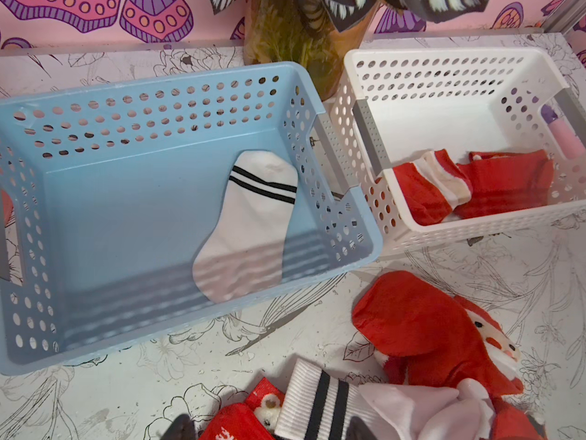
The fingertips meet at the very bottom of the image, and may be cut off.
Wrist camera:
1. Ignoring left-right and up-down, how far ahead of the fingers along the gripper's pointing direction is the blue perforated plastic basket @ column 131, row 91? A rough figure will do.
About 10 inches.
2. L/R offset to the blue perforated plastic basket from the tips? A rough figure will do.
5 inches to the left.
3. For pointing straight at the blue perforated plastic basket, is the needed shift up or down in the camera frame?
Up.
